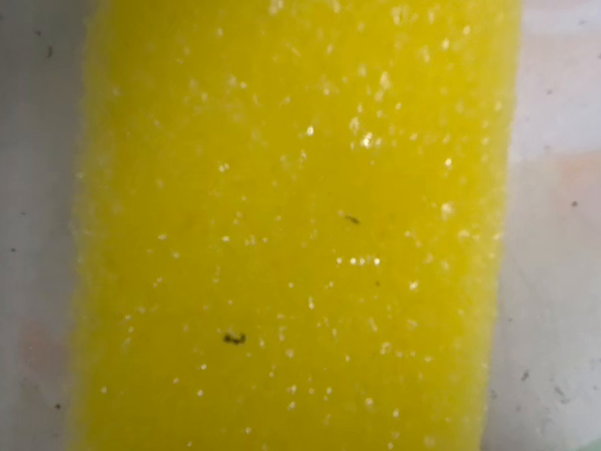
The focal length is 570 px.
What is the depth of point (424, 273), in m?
0.109
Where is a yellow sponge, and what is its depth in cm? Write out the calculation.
Position in the image: (303, 31)
Edge pixels: (77, 227), (497, 262)
Span in the image = sqrt((497 - 77)^2 + (262 - 227)^2) = 421 px
True span: about 8.3 cm
Distance from the camera = focal length * true span / span in the image = 570 * 8.3 / 421 = 11.2 cm
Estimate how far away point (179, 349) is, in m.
0.114
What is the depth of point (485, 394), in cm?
11.0
